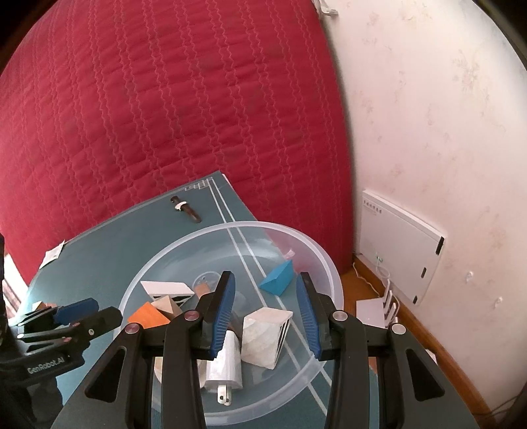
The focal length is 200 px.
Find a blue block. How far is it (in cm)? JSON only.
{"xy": [277, 280], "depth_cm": 18.8}
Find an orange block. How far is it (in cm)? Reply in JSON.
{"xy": [147, 314], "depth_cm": 15.1}
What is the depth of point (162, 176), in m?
0.552
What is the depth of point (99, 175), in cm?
47.5
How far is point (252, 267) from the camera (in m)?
0.235
